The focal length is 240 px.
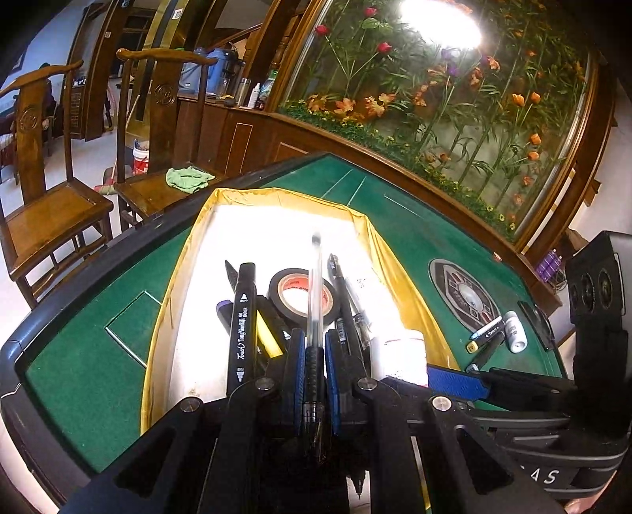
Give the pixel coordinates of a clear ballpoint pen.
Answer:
[316, 285]

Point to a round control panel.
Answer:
[464,297]

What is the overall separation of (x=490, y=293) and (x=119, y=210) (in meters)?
1.199

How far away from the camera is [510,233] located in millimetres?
1170

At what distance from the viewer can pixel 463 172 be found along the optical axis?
1.149 m

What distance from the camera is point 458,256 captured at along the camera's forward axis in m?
0.468

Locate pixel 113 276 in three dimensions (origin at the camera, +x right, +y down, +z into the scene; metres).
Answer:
(-0.157, 0.003, 0.144)

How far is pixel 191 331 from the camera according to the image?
141 millimetres

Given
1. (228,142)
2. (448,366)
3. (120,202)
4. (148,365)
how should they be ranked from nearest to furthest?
(148,365) < (448,366) < (120,202) < (228,142)

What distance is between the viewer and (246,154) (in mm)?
1366

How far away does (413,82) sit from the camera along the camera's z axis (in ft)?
3.038

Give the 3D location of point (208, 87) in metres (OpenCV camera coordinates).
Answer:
(-0.657, -1.171, 1.091)

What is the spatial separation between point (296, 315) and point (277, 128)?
1.394 metres

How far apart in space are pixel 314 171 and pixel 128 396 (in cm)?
50.4

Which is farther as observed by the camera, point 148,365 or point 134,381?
point 134,381

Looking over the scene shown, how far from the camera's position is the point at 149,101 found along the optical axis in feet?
1.822

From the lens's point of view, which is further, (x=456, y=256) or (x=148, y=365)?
(x=456, y=256)

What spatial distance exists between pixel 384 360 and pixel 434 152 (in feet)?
4.658

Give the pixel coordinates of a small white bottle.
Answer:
[516, 330]

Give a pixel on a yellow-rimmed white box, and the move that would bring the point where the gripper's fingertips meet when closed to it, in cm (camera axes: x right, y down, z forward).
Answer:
(190,245), offset (-8.9, -5.5, 3.0)

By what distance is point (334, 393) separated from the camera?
7.5 cm
